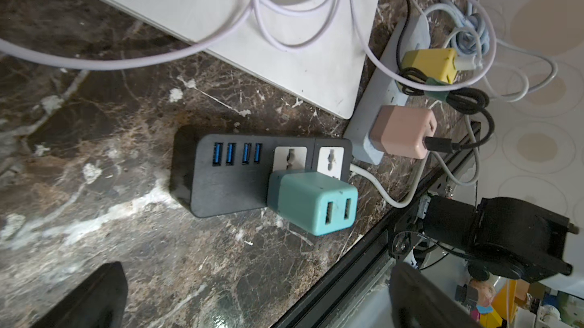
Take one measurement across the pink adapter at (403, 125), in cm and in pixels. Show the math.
Real span ≈ 4.5 cm
Opposite edges: (398, 156), (407, 106)
Apparent span = √((407 − 398)² + (156 − 106)²) = 51 px
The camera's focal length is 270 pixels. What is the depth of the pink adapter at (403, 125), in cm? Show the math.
Distance from the camera = focal length × real span ÷ apparent span = 270 × 4.5 ÷ 51 = 23.8 cm
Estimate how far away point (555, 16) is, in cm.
48.1
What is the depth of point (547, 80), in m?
0.458
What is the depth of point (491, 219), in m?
0.340
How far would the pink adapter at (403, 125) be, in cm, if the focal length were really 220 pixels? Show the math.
Distance from the camera = focal length × real span ÷ apparent span = 220 × 4.5 ÷ 51 = 19.4 cm
